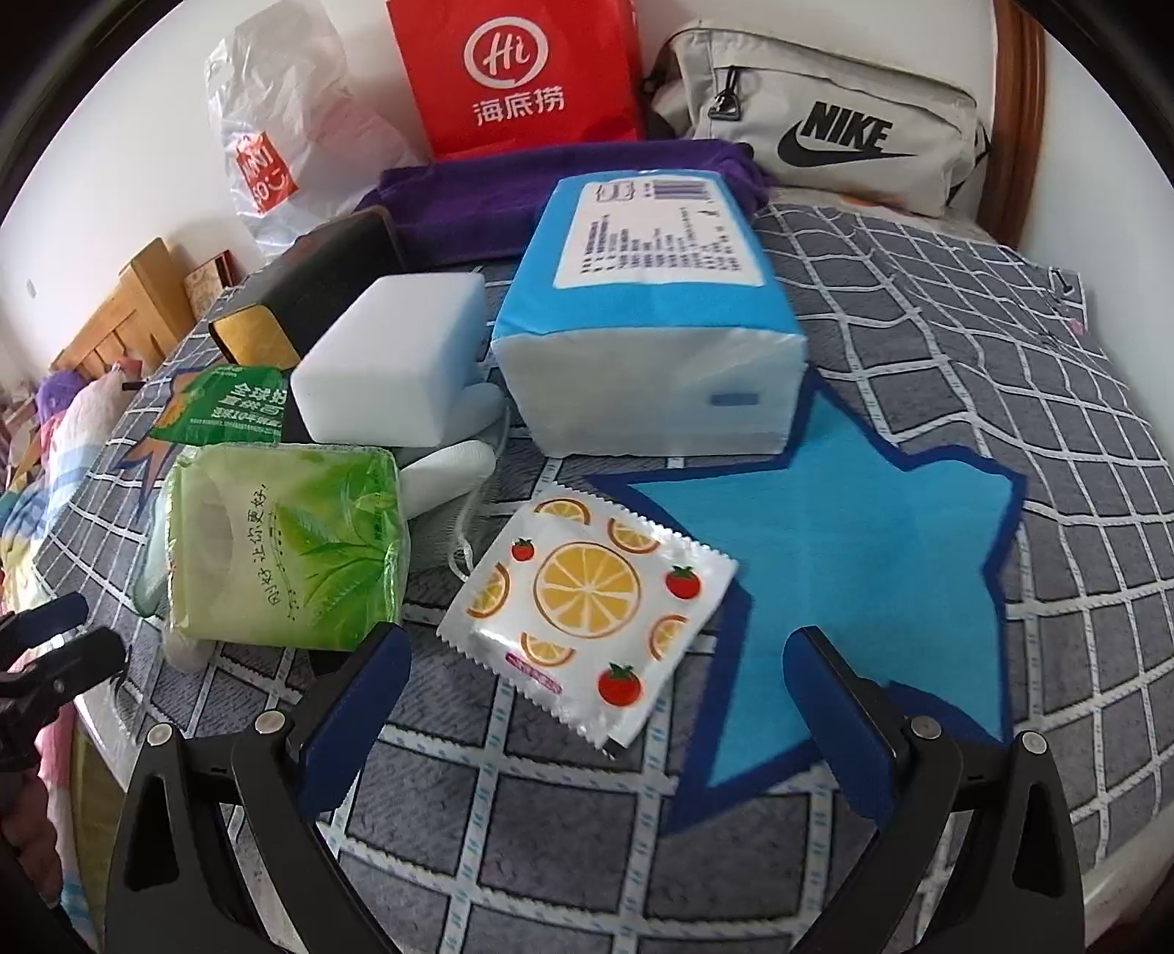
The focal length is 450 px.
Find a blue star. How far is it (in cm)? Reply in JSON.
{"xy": [844, 551], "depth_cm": 12.1}
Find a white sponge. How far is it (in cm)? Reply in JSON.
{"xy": [389, 368], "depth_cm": 11.9}
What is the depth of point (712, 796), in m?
0.09
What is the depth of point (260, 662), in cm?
12.5
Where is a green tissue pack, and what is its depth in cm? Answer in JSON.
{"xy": [287, 544], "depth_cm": 10.0}
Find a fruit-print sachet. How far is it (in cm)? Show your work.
Location: (588, 595)
Edge pixels: (527, 697), (640, 517)
Size in the image = √((640 − 527)² + (697 − 517)²) = 213 px
True size ≈ 6.1 cm
Depth = focal length × true size / size in the image = 450 × 6.1 / 213 = 12.9 cm
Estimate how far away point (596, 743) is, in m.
0.10
